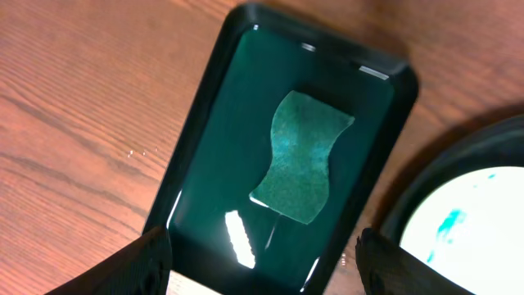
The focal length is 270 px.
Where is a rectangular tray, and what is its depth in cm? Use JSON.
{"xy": [303, 256], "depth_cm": 28.6}
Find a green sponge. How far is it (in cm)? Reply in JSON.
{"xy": [309, 123], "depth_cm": 24.9}
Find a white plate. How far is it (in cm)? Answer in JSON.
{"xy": [463, 234], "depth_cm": 26.5}
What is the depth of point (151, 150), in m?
0.302
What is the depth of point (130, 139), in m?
0.304
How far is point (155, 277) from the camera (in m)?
0.086
